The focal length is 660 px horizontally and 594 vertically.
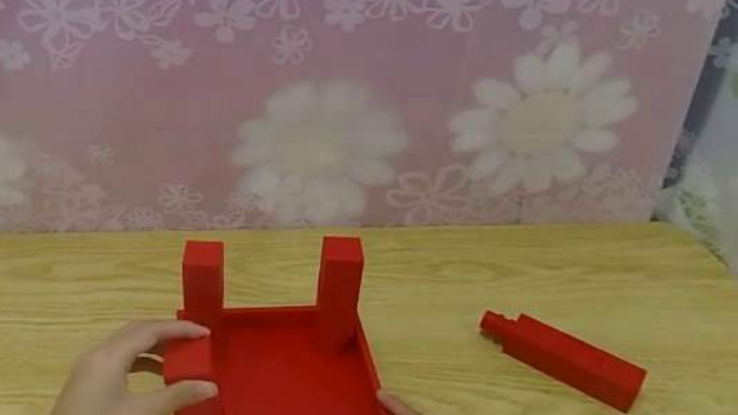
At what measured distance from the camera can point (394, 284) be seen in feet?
2.30

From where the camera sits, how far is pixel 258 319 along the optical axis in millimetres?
585

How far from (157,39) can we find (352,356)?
345 millimetres

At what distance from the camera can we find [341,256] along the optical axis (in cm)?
55.4

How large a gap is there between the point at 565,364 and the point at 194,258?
1.073 feet

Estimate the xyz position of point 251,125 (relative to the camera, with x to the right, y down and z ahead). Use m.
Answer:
(-0.116, -0.089, 0.651)

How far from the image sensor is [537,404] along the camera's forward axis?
61.6 centimetres

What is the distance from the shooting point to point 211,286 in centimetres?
54.3

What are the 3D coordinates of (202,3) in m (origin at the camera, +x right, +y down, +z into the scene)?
(-0.141, -0.195, 0.541)

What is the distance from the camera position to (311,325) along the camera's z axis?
0.60 metres

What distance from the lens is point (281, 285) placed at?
0.69 m

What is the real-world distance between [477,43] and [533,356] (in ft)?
1.01

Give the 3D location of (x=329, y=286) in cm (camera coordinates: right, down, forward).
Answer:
(-3.5, 7.1, 57.1)

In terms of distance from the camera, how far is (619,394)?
0.62m

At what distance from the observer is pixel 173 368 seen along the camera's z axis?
419 mm
